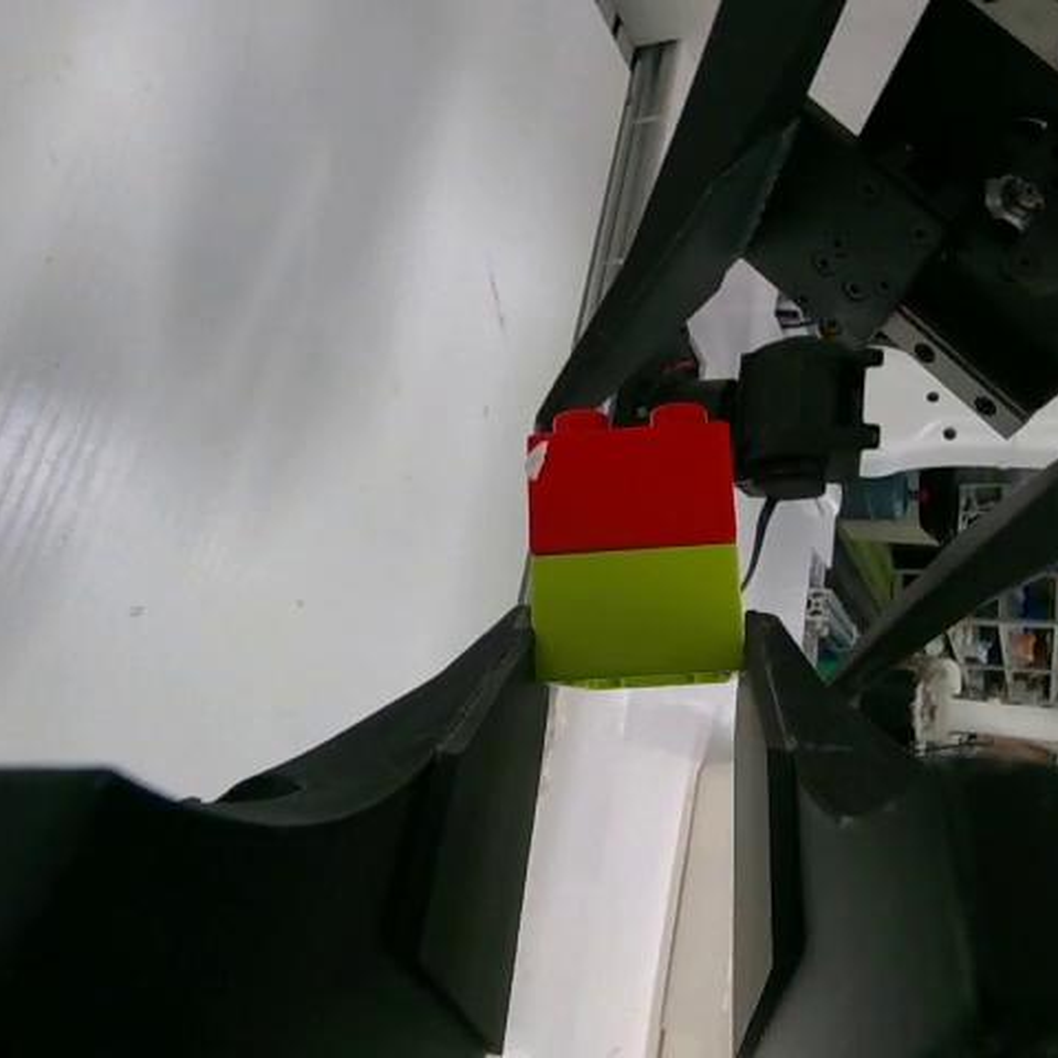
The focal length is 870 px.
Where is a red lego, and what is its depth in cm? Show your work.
Location: (638, 486)
Edge pixels: (529, 485), (733, 472)
Size in pixels = √((733 - 529)² + (485 - 472)²) = 204 px
Actual size ≈ 3.2 cm
Distance from the camera = focal length · actual size / size in pixels = 870 · 3.2 / 204 = 13.6 cm
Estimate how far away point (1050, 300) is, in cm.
17.2
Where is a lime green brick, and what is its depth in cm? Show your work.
Location: (622, 618)
Edge pixels: (534, 624), (741, 612)
Size in pixels = √((741 - 534)² + (624 - 612)²) = 207 px
Actual size ≈ 3.1 cm
Distance from the camera = focal length · actual size / size in pixels = 870 · 3.1 / 207 = 13.0 cm
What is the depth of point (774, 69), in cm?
15.7
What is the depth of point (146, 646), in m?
0.258
